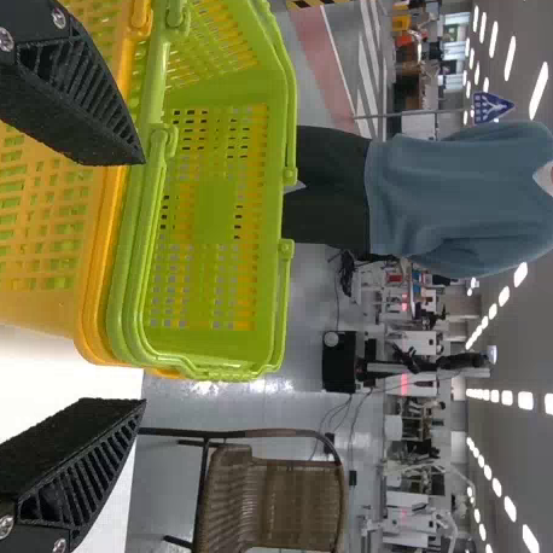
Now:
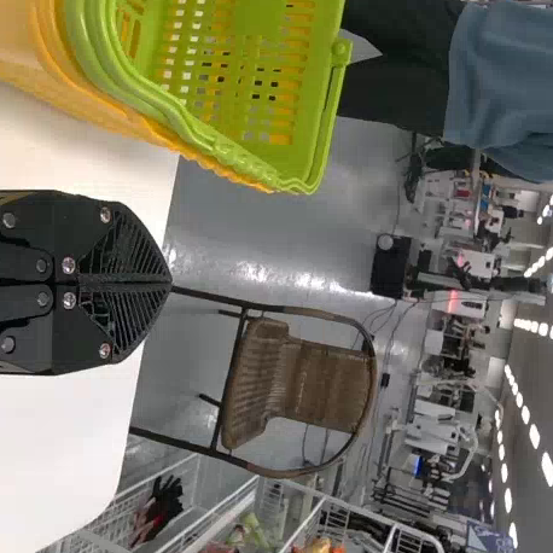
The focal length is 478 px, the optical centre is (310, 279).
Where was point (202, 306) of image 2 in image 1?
[162, 440]
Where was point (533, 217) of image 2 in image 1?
[463, 290]
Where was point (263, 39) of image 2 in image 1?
[220, 245]
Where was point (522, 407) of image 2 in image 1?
[492, 479]
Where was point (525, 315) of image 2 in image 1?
[476, 385]
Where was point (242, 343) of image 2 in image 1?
[207, 476]
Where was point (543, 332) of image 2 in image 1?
[495, 399]
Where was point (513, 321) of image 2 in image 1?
[466, 392]
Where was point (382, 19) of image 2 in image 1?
[301, 158]
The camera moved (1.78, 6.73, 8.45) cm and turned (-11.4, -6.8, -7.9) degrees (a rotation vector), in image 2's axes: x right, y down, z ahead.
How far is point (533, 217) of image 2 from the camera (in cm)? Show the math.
In image 1: (463, 290)
Lens distortion: small
Corrected for the turn = (463, 290) rotated by (11.4, 6.8, 7.9) degrees = (534, 219)
Shift in y = 219 − 217 = 2 px, too small to triangulate
Depth ≈ 823.5 cm
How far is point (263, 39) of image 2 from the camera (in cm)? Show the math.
In image 1: (220, 245)
Lens distortion: small
Corrected for the turn = (220, 245) rotated by (11.4, 6.8, 7.9) degrees = (288, 140)
Shift in y = 140 − 39 = 101 px
Pixels from centre = 140 − 279 = -139 px
Depth = (focal length × move down − pixels from centre × move ahead) ÷ shift = (478 × 6.73 − (-139) × 8.45) ÷ 101 = (3216.94 − (-1174.55)) ÷ 101 = 4391.49 ÷ 101 = 43.5 cm
